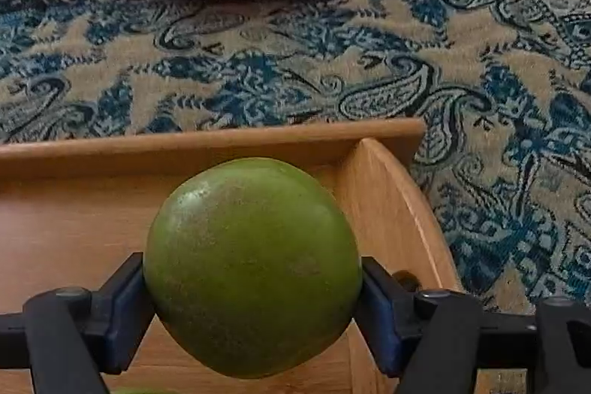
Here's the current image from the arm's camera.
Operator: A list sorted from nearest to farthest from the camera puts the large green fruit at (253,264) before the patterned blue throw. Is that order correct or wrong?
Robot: Correct.
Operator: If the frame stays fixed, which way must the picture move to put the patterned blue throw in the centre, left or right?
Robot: Left.
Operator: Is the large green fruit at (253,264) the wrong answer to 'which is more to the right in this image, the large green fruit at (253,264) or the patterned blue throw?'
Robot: Yes.
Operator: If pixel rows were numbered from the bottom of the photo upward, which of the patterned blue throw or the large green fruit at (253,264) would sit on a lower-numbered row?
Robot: The large green fruit.
